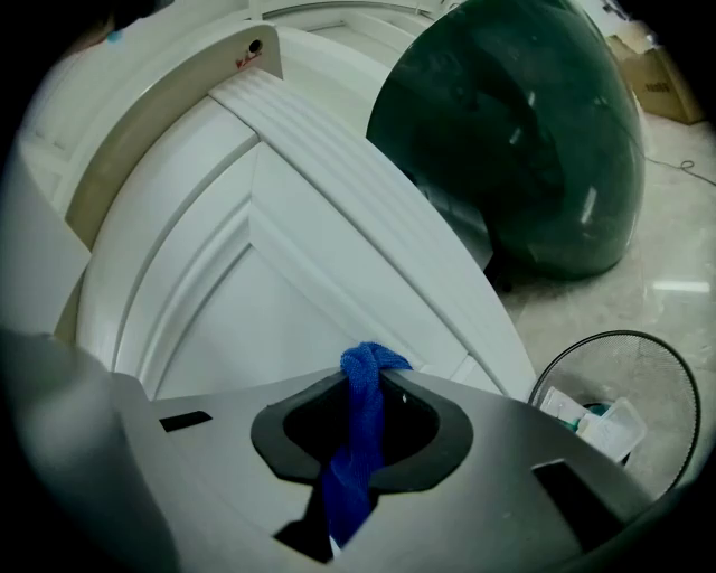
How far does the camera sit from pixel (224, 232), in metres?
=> 0.079 metres from the camera.
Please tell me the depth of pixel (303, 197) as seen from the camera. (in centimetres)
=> Around 8.9 centimetres.
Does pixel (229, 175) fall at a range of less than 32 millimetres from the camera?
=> No.
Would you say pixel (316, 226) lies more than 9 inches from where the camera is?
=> No.
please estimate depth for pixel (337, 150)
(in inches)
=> That's 3.6 inches.
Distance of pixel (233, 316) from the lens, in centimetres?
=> I'd estimate 8.8 centimetres.
